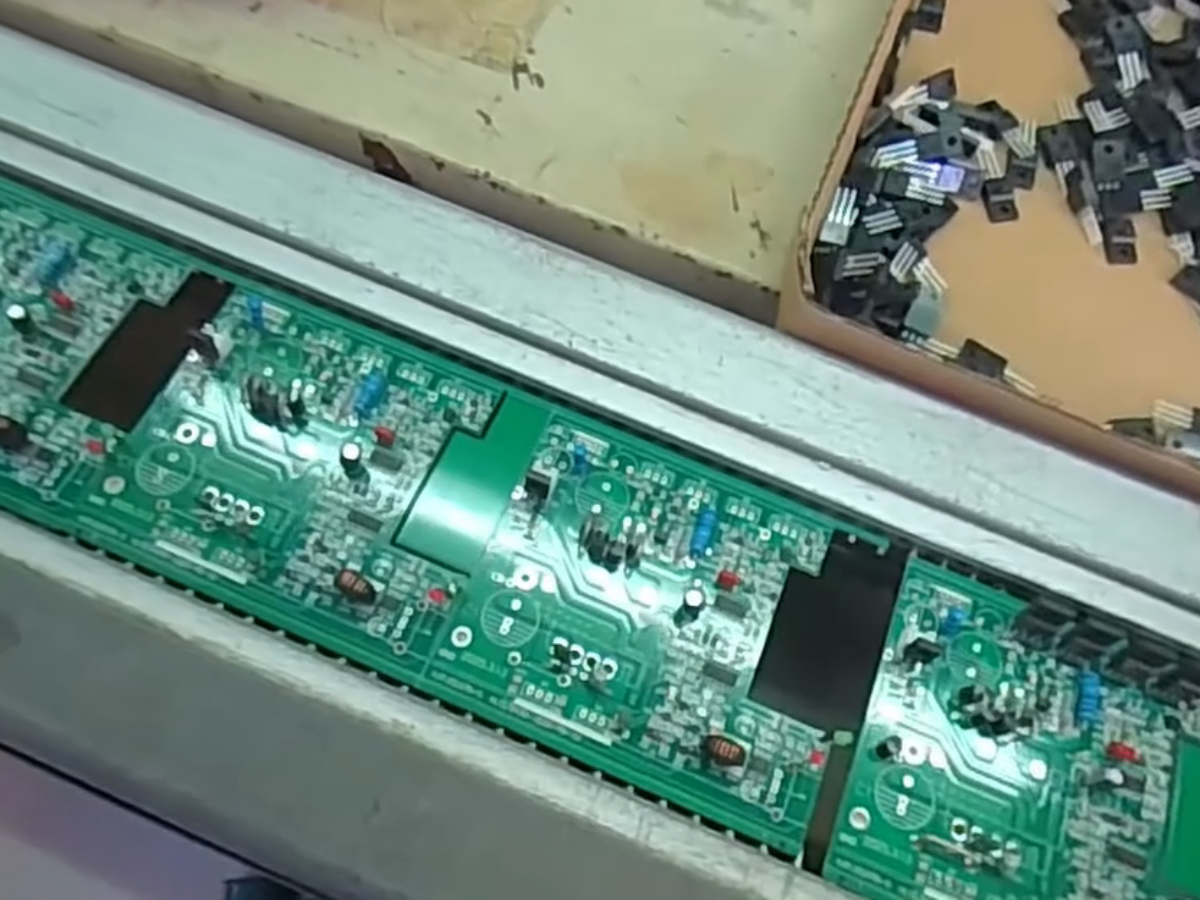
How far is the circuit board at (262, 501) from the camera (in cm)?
27.4
